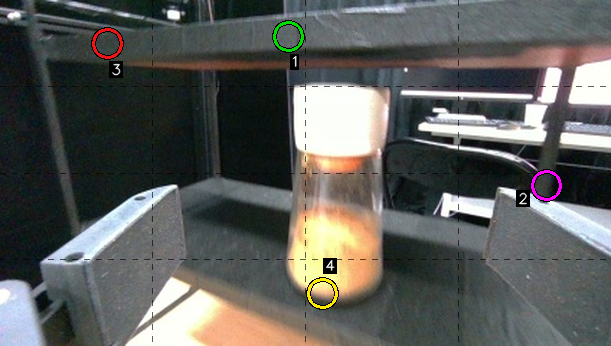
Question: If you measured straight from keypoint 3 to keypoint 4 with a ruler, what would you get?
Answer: 11.7 inches

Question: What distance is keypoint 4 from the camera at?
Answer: 7.9 inches

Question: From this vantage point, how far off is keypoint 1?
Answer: 8.2 inches

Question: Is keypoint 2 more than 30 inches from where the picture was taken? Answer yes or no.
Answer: no

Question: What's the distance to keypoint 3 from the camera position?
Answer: 11.6 inches

